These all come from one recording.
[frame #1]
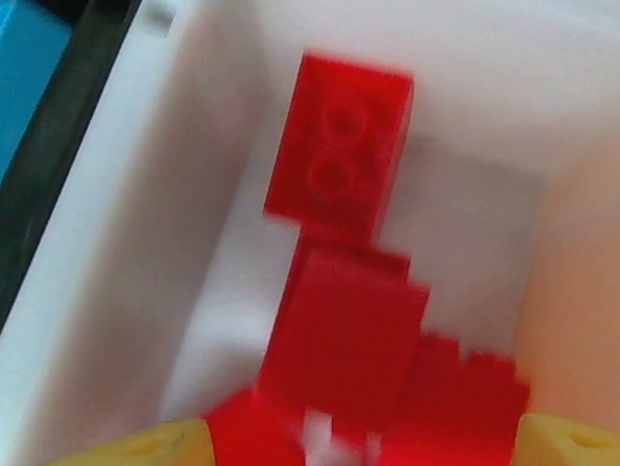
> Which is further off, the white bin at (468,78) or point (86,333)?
white bin at (468,78)
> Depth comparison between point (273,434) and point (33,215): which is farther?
point (273,434)
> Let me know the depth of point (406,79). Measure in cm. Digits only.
15.0
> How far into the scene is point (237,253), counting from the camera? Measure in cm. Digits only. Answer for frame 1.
18.0
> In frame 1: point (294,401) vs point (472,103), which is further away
point (472,103)
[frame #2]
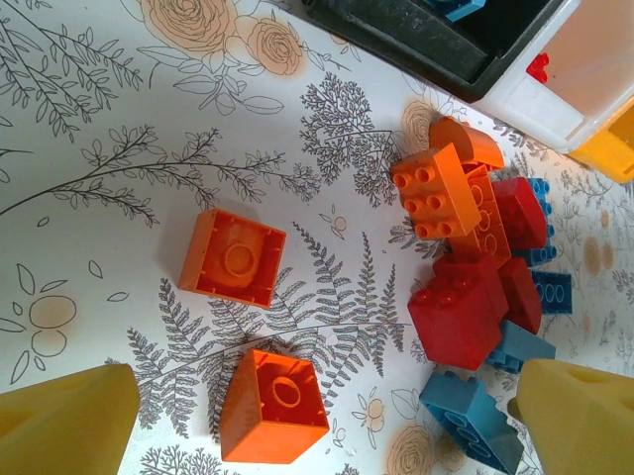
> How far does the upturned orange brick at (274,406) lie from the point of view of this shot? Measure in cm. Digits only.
14.4
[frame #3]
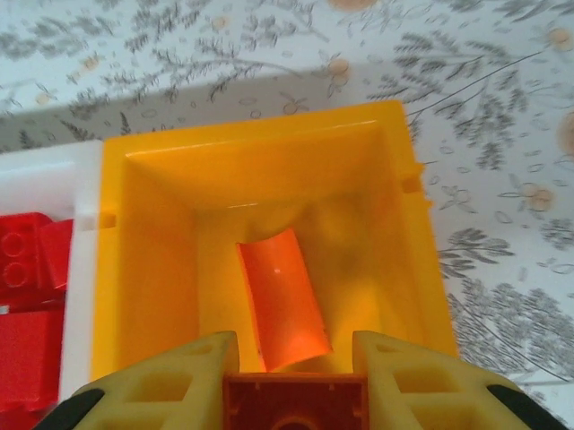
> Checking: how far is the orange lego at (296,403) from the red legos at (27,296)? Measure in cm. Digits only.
17.6
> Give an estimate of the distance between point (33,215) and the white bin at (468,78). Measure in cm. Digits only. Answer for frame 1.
10.5
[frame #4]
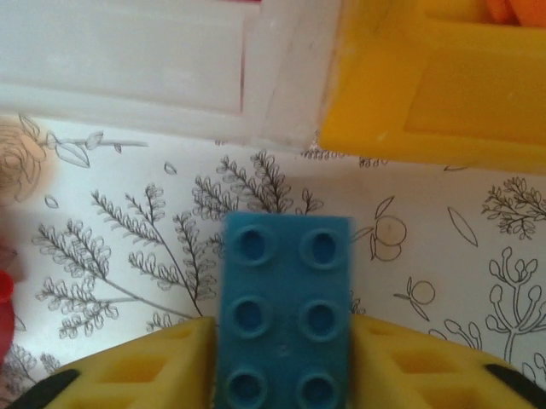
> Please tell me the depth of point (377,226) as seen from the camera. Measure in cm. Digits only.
9.9
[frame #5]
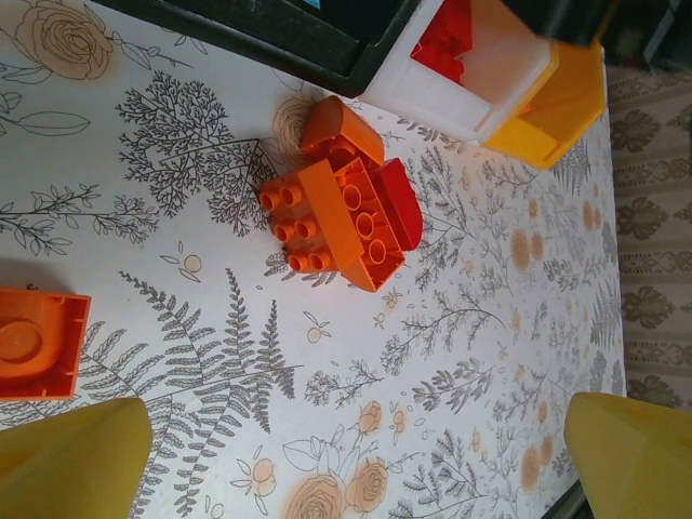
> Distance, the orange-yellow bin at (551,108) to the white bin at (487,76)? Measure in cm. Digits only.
12.3
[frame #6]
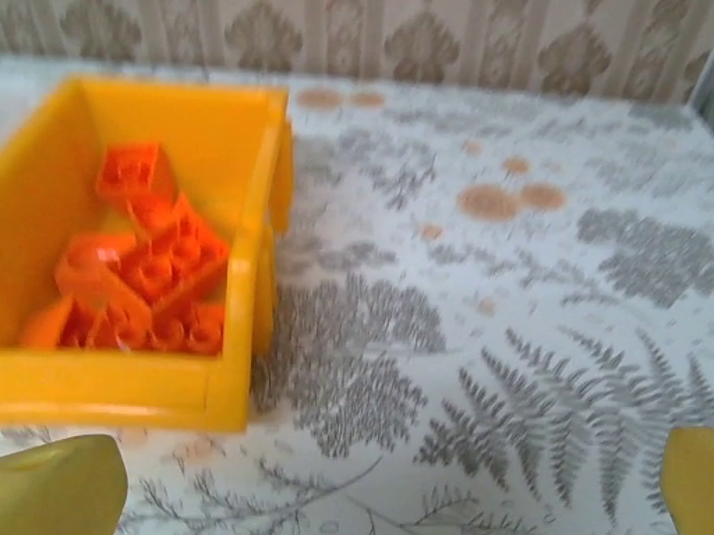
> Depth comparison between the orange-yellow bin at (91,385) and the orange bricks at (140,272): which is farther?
orange bricks
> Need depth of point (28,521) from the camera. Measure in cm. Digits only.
7.4
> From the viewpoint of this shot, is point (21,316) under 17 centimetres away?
No
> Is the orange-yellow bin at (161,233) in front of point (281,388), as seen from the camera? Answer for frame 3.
No
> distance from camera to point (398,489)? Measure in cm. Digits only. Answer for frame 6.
22.2
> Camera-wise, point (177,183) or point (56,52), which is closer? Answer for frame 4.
point (56,52)
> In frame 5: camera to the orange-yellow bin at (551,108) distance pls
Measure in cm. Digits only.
36.7
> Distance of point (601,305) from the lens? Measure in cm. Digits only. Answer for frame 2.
38.6
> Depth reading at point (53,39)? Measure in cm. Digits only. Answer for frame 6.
48.6
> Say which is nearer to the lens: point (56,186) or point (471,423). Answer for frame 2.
point (56,186)
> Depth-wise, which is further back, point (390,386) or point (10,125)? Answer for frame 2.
point (390,386)
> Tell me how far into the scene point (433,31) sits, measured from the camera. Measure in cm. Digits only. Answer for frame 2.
18.8
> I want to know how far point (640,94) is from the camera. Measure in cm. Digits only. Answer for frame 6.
50.3
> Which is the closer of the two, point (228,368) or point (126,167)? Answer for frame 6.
point (228,368)
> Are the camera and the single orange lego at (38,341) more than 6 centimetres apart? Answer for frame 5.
Yes
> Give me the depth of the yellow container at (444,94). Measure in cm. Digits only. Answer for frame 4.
6.1
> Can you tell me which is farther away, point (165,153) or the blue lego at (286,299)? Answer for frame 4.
point (165,153)
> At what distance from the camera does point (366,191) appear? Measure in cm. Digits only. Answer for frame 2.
21.0
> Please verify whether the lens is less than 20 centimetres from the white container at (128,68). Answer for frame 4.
Yes
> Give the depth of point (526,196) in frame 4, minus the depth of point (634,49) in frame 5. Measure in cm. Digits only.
-7.4
